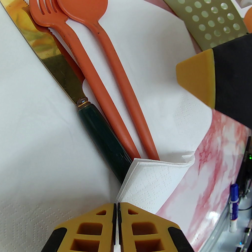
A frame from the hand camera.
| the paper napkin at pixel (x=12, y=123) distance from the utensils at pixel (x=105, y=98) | 2.0 in. |
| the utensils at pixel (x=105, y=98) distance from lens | 3.6 in. |
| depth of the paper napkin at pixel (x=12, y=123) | 2.6 in. |
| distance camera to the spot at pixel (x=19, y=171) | 2.5 in. |
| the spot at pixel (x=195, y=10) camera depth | 5.9 in. |
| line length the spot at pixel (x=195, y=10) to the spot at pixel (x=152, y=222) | 8.5 in. |
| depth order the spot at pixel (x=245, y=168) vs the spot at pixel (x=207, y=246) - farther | The spot at pixel (x=245, y=168). |
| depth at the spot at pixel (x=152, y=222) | 2.7 in. |
